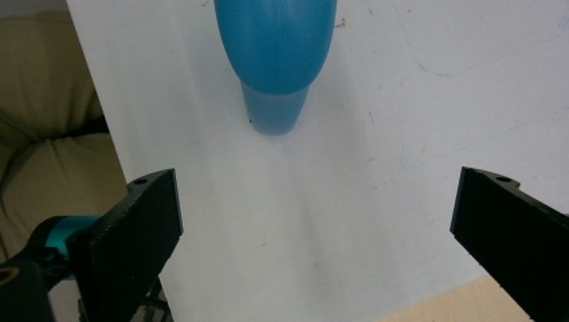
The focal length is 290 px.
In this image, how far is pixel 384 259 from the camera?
280mm

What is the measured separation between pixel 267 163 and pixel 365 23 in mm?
168

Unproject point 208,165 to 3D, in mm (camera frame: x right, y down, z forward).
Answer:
(-70, 5, 273)

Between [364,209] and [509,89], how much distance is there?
193 millimetres

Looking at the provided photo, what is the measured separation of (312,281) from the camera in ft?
0.903

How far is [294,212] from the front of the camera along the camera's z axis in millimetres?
276

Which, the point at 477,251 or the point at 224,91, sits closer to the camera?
the point at 477,251

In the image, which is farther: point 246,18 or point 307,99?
point 307,99

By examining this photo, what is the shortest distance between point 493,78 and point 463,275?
0.199m

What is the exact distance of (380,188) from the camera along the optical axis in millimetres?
282

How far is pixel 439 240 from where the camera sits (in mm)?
284

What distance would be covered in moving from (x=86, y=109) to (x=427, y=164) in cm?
49.1

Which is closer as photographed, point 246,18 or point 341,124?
point 246,18

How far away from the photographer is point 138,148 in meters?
0.270

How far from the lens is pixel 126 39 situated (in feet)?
0.899

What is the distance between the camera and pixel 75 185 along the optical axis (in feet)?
1.244

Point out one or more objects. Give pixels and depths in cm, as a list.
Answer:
- bottle (274, 40): 11.4 cm

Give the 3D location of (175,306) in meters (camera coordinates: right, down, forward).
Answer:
(-0.100, 0.135, 0.267)
